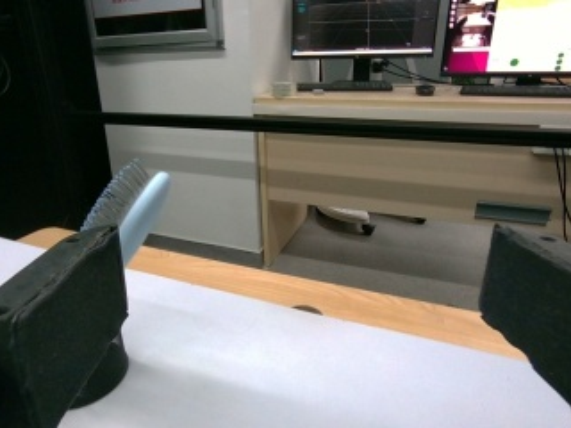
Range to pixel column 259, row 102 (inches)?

56.0 inches.

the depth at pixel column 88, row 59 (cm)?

149.8 centimeters.

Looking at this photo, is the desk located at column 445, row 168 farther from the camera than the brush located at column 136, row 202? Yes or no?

Yes.

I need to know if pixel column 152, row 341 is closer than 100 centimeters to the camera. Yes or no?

Yes.

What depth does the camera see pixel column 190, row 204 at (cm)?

172.7 centimeters.

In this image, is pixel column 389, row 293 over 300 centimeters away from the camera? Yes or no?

No.

